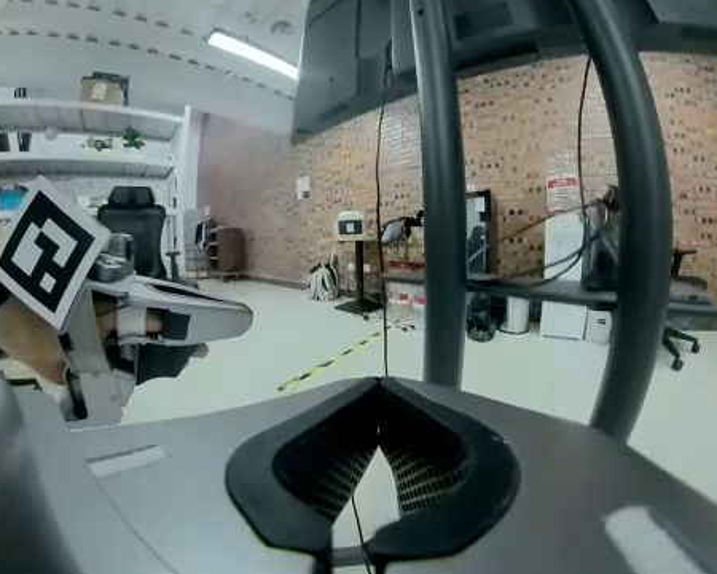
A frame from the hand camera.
### Which is farther away in this picture, the surface at 518,104 or the surface at 400,137?
the surface at 400,137

### In this picture, how far from the camera is the surface at 344,324?
203 cm

### What is the distance between the camera and the surface at 281,131?
328 cm

### The surface at 395,45: less than 80 cm from camera?
yes

